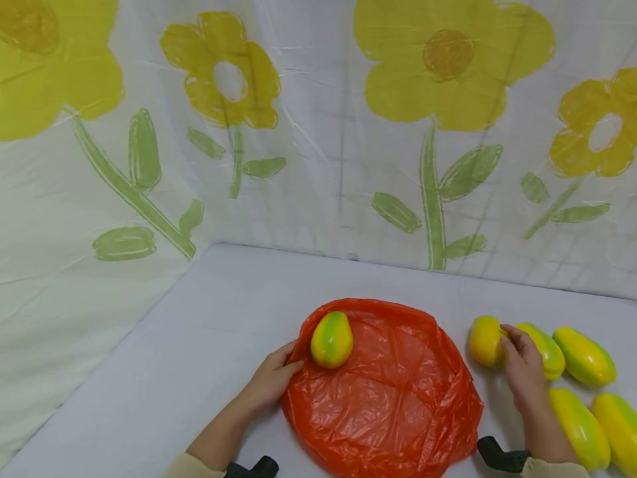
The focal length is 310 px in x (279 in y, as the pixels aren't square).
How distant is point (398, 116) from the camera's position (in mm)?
496

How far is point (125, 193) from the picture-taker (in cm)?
52.2

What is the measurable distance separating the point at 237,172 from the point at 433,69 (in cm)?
39.6

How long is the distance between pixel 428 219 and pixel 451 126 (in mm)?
202

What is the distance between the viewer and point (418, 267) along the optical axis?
0.698 m

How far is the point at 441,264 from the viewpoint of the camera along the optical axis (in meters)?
0.679

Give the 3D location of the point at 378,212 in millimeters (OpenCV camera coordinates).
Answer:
(123, -59, 631)

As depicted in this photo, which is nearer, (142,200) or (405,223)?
(142,200)

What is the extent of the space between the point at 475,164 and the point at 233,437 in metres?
0.561

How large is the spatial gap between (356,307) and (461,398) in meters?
0.225

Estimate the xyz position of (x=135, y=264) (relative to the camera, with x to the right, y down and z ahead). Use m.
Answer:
(-0.354, 0.056, 0.677)

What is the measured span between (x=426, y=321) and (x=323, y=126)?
430 mm

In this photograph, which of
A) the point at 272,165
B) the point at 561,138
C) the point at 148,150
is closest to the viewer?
the point at 561,138

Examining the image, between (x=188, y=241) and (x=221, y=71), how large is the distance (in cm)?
36.6

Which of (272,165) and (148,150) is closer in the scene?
(148,150)

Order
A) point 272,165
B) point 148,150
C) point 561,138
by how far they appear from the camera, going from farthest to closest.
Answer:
point 272,165
point 148,150
point 561,138

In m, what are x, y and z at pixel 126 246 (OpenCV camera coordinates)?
(-0.282, 0.012, 0.516)

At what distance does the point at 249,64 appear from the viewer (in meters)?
0.510

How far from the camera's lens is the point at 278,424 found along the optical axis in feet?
1.475

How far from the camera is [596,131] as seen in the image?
1.384 feet

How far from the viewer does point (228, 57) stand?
0.497m

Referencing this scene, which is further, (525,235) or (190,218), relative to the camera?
(190,218)

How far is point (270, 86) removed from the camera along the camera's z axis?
51.6 cm
